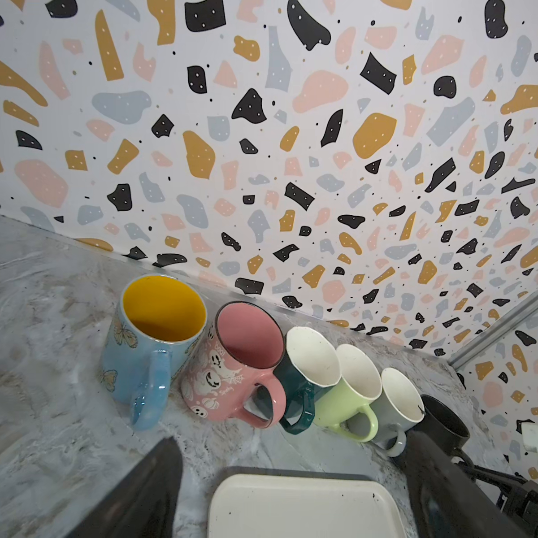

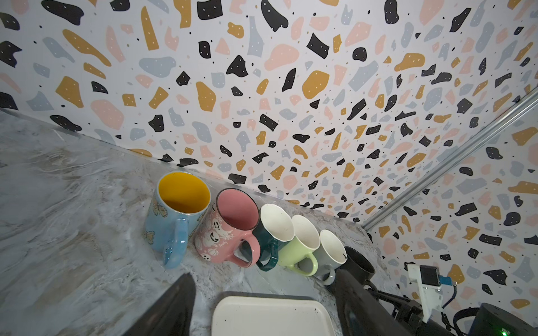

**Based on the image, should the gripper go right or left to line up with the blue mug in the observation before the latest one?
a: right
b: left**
b

